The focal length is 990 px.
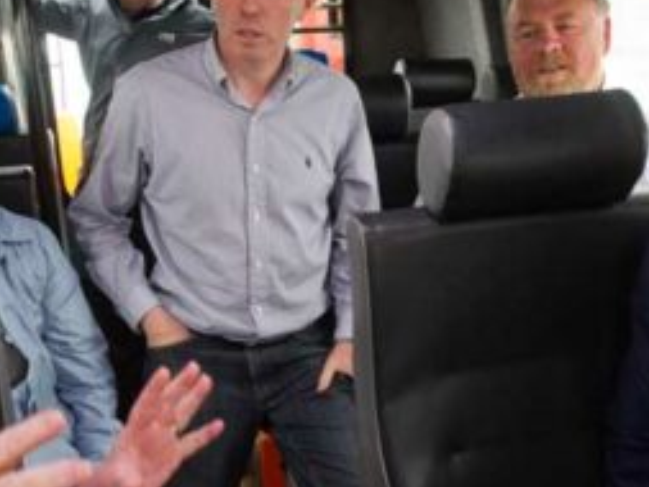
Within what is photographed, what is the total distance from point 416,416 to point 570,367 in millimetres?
288

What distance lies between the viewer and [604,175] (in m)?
1.65

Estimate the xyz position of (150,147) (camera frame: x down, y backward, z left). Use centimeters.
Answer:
(-22, -234, 40)

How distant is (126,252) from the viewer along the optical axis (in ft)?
7.83

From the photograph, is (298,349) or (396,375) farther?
(298,349)

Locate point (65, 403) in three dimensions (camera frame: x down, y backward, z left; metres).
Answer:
(0.40, -2.41, 0.64)

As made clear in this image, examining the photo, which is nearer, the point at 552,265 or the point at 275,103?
the point at 552,265

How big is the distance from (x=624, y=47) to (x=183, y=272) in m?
3.33

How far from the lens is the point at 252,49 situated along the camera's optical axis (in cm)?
226

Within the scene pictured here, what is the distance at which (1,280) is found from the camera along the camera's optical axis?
234 cm

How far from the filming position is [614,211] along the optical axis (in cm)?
169

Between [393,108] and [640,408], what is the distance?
2716mm

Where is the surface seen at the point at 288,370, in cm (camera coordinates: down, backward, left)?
(30, -230, 8)

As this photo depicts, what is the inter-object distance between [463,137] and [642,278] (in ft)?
1.21

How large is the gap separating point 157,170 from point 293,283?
0.41 metres

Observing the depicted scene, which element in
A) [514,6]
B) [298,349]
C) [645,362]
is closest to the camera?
[645,362]

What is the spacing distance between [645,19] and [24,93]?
2.83 m

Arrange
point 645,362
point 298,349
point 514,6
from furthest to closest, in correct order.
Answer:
point 514,6, point 298,349, point 645,362

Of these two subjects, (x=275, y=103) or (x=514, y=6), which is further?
(x=514, y=6)

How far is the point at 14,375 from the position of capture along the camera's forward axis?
218cm

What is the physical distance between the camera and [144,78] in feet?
7.64

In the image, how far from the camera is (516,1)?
2.77 meters

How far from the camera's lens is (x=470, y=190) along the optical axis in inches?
62.1
